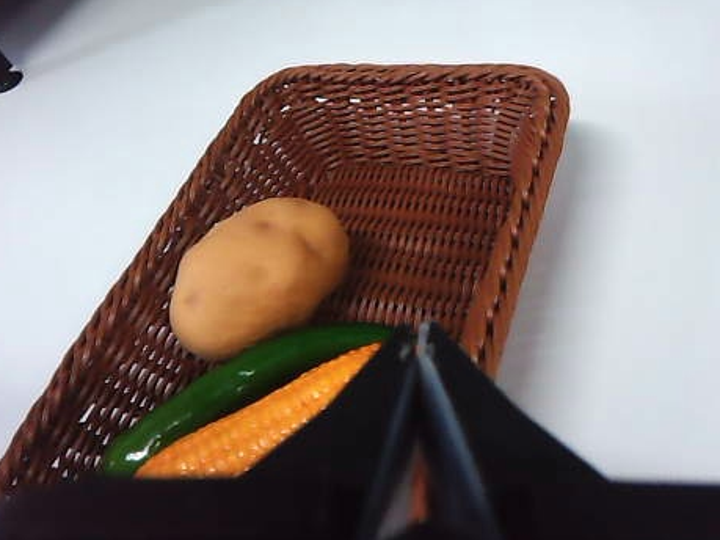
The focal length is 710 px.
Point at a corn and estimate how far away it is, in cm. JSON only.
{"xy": [223, 449], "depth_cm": 27.4}
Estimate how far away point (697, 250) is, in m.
0.363
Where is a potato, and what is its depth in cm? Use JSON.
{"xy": [254, 278], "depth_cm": 33.0}
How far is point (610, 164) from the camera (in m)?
0.418
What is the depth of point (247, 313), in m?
0.329
